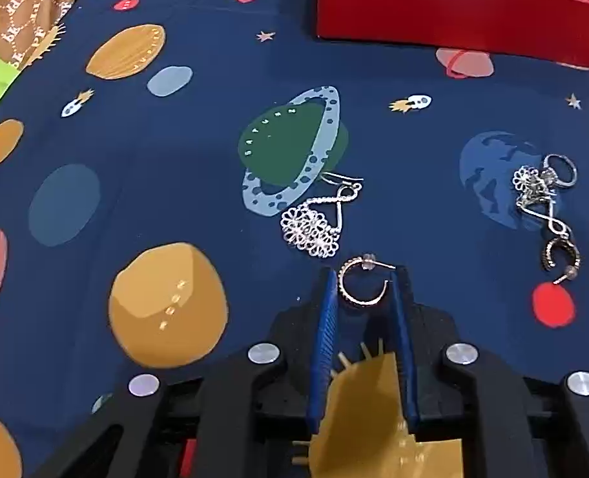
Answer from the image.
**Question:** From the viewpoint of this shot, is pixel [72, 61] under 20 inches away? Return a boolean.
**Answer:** true

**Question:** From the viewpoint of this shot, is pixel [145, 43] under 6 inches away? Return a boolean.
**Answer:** false

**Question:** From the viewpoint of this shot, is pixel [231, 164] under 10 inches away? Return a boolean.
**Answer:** true

